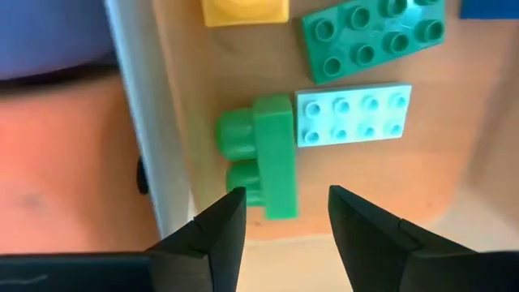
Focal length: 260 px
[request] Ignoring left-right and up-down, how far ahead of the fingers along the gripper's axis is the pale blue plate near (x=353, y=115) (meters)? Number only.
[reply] 0.046
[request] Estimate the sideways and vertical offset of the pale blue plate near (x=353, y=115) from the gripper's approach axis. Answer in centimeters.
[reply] right 4.0, then up 2.3
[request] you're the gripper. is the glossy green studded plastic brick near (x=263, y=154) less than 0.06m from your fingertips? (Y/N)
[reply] Y.
